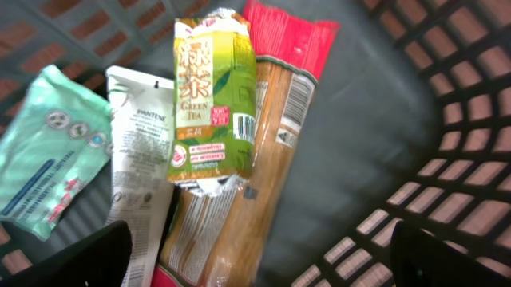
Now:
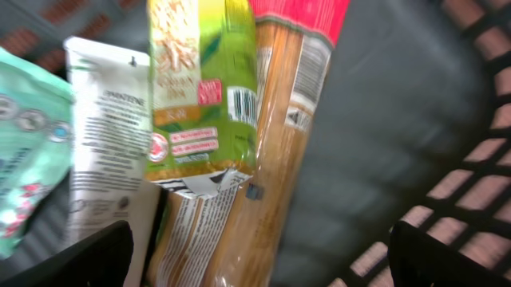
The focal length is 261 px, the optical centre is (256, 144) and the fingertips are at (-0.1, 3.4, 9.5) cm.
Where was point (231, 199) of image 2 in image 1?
[231, 198]
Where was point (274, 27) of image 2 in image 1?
[270, 66]
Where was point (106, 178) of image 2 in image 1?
[137, 177]
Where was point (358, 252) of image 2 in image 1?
[331, 245]
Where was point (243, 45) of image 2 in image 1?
[247, 81]
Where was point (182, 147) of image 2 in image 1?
[198, 157]
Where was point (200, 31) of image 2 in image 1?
[214, 68]
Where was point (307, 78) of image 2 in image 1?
[294, 106]
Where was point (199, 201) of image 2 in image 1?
[206, 198]
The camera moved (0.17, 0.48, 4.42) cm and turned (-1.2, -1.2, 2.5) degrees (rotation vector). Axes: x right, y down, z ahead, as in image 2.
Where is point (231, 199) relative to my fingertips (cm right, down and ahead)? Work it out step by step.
Match in image 1: (231, 198)
Lens distortion: small
Corrected for the turn = (231, 198) rotated by (1.2, 1.2, -2.5) degrees = (239, 193)
Shift in x = 239 - 231 = 8 px, too small to triangulate
Depth by eye: about 15.0 cm
Right of the camera = (x - centre x) * depth / focal length = (231 - 256) * 15.0 / 261 = -1.4 cm
Down from the camera = (y - centre y) * depth / focal length = (199 - 144) * 15.0 / 261 = 3.2 cm
Offset = (right, down, depth) - fingertips = (-1.4, 3.2, 15.0) - (-0.1, 3.4, 9.5) = (-1.3, -0.2, 5.5) cm
Between the fingers? no
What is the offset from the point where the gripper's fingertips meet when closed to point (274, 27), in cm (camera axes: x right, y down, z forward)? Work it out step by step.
Match in image 1: (270, 66)
Lens distortion: small
Corrected for the turn = (270, 66) rotated by (1.2, 1.2, -2.5) degrees = (272, 59)
Shift in y = 59 - 27 = 32 px
Pixels from centre = 59 - 144 = -85 px
Depth = (focal length * move down - pixels from centre * move ahead) / shift = (261 * 0.48 - (-85) * 4.42) / 32 = (125.28 - (-375.7)) / 32 = 500.98 / 32 = 15.7 cm
Right of the camera = (x - centre x) * depth / focal length = (274 - 256) * 15.7 / 261 = 1.1 cm
Down from the camera = (y - centre y) * depth / focal length = (27 - 144) * 15.7 / 261 = -7.0 cm
Offset = (right, down, depth) - fingertips = (1.1, -7.0, 15.7) - (-0.1, 3.4, 9.5) = (1.2, -10.4, 6.2) cm
Between the fingers? no
